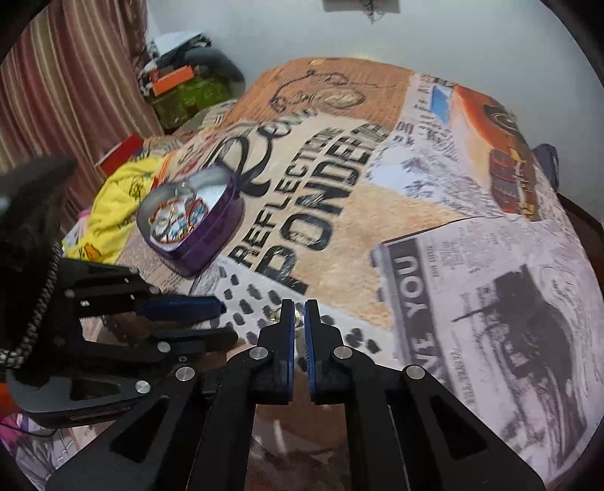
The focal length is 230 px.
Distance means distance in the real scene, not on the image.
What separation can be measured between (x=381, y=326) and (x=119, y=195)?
571 millimetres

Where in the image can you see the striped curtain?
(57, 94)

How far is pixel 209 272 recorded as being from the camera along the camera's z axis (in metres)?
0.176

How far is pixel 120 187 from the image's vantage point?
0.429 meters

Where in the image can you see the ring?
(298,315)

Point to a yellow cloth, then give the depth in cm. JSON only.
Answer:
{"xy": [121, 196], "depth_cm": 42.1}

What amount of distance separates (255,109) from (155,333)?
52.0cm

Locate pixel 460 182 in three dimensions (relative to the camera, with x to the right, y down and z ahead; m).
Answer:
(0.185, -0.075, 0.203)

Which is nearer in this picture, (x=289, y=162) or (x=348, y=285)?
(x=348, y=285)

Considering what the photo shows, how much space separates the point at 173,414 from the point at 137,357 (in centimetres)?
5.9

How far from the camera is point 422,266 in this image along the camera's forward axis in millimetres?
150

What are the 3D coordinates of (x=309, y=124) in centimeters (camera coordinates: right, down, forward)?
(2.0, -16.5, 27.5)

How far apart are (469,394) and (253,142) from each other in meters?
0.313

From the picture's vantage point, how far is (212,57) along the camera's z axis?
1.078m

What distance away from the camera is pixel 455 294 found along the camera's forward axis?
0.447 ft

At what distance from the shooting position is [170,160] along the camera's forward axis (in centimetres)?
45.2

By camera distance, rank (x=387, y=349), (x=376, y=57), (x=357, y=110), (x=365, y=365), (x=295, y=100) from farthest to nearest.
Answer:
(x=376, y=57) > (x=295, y=100) > (x=357, y=110) > (x=387, y=349) > (x=365, y=365)

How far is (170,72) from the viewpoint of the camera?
1028 mm

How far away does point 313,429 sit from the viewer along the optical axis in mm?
106

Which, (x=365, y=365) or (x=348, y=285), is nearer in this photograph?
(x=365, y=365)
